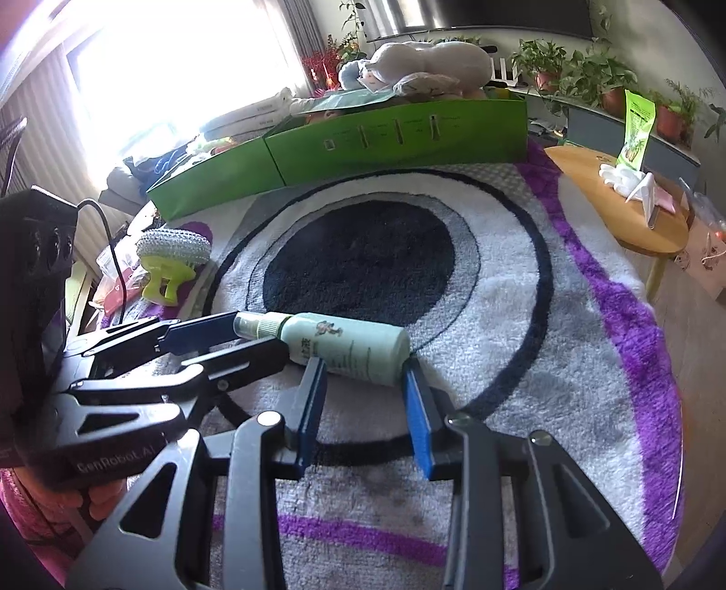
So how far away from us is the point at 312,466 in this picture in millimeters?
106
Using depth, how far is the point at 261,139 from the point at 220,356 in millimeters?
256
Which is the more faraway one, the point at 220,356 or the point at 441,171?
point at 441,171
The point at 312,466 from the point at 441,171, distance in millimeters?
252
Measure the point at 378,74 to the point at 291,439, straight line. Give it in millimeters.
289
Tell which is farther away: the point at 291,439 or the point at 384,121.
point at 384,121
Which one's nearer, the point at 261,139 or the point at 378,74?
point at 378,74
